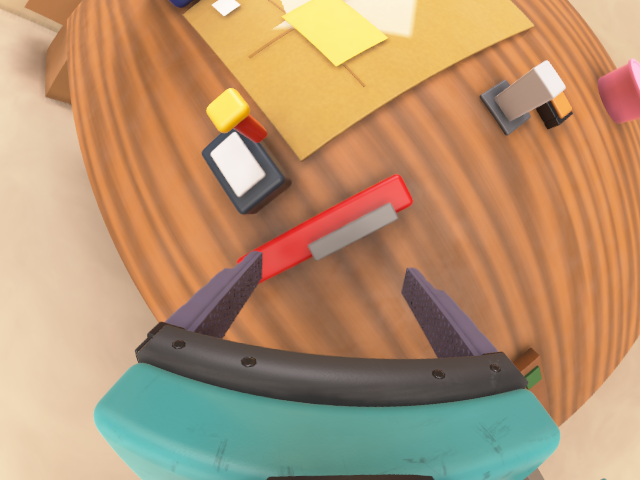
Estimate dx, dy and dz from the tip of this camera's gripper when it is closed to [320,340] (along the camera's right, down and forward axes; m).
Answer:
(-0.011, 0.095, 0.083)

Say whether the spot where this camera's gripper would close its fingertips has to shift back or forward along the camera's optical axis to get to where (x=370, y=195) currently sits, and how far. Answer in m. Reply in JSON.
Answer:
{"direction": "forward", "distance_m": 0.033}

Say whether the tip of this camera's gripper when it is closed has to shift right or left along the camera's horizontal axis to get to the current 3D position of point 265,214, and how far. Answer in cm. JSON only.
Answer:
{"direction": "left", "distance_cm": 7.3}

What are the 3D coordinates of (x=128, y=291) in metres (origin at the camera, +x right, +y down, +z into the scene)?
(-0.711, 0.191, 0.727)

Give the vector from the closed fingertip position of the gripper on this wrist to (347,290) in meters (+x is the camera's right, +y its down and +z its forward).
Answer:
(0.019, 0.029, 0.072)

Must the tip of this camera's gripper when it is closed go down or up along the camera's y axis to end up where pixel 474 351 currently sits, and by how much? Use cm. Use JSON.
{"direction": "down", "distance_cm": 2.3}

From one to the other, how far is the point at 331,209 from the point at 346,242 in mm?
37

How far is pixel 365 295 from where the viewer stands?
27.6 centimetres

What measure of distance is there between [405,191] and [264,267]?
0.541 feet

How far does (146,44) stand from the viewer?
0.269 metres

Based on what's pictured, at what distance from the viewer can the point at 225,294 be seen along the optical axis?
0.126 m

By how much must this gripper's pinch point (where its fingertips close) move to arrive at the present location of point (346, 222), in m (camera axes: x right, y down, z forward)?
(0.014, -0.045, 0.039)

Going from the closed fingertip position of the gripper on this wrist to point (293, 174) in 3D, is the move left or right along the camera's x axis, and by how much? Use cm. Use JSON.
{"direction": "left", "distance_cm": 4.1}

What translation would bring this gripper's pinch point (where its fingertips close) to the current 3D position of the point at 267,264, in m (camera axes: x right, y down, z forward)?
(-0.067, -0.002, 0.054)

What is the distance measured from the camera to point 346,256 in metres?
0.273

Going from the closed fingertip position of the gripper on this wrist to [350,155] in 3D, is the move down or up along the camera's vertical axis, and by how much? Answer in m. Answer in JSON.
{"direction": "up", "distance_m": 0.120}

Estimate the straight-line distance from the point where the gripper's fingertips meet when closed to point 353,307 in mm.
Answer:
92

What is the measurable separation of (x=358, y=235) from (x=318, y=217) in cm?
4.4

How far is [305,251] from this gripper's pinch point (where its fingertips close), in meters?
0.057

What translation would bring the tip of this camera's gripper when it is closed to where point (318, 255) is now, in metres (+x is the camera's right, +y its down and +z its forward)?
(-0.013, -0.013, 0.034)
